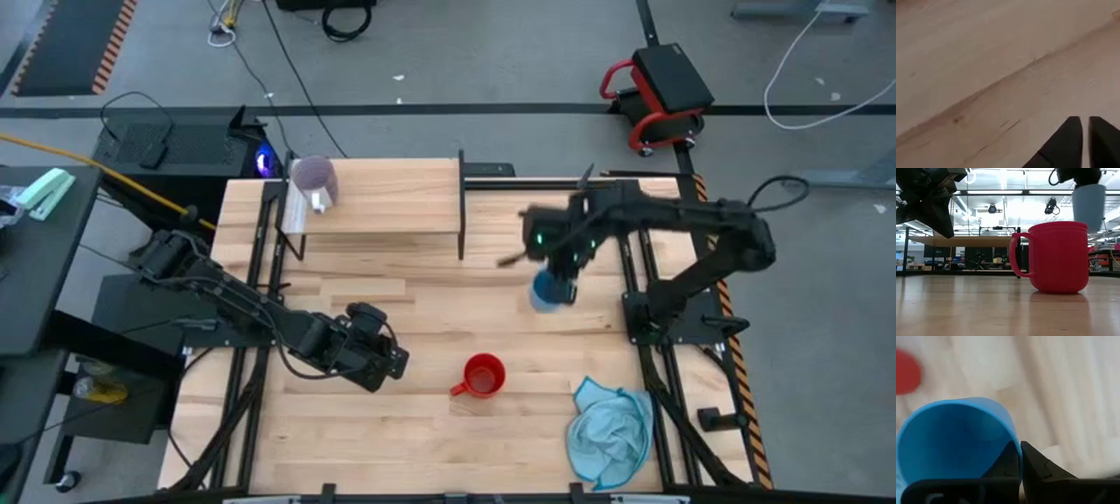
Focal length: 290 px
Tell me the distance from the viewpoint to point (x=1099, y=76). I need it in centimeters.
21.2 cm.

How far apart, point to point, are point (x=1003, y=142) and point (x=1034, y=14)? I need it in centimeters.
9.5 cm.

Any idea how far point (x=1112, y=25) is from point (x=1083, y=63)? I need it in centimeters.
4.2 cm.

Please tell me the depth of point (x=1003, y=142) as seen from the camera. I need it in centimeters.
19.7 cm.

